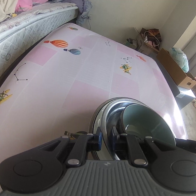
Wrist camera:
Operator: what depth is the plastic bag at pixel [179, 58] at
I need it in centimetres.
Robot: About 77.1 cm
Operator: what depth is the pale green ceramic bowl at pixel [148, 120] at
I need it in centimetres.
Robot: About 20.2 cm
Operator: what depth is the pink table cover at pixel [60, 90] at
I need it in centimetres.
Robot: About 25.7 cm
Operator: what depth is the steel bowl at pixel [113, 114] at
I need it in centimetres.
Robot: About 18.5 cm
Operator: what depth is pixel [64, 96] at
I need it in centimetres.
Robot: About 25.1 cm
